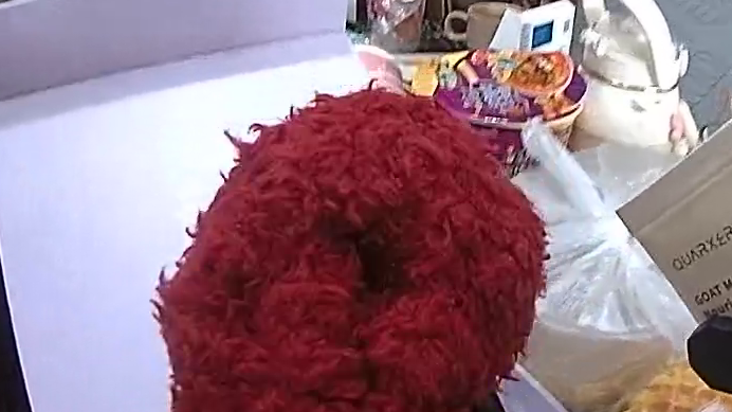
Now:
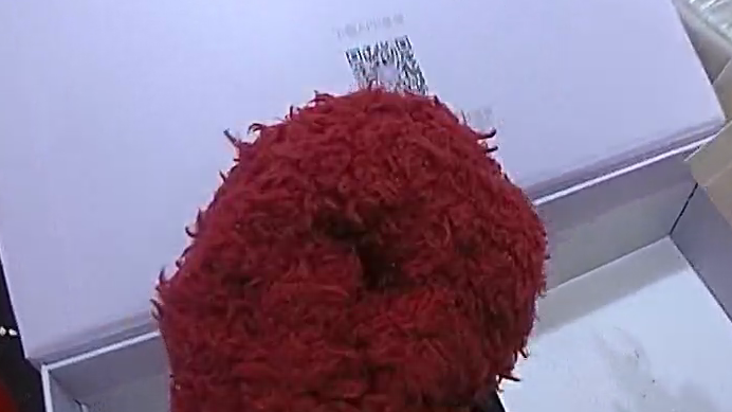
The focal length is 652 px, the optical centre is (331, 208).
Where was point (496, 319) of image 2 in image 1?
on the gripper
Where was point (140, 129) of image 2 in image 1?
[128, 381]
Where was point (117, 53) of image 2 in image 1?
[113, 333]
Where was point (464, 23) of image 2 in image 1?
hidden
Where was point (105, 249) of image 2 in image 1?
out of view
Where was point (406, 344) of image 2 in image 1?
moved
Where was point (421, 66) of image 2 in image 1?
hidden
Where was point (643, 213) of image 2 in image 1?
out of view
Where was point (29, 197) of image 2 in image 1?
out of view
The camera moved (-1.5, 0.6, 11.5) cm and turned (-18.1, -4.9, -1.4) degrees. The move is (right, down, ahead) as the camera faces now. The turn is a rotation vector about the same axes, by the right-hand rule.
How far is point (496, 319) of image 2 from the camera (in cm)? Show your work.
Same point in image 1: it moves with the camera, so can't triangulate
Depth ~ 8.9 cm
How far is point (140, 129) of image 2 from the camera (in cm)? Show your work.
Same point in image 1: (128, 381)
Lens distortion: too large to triangulate
Depth ~ 16.1 cm
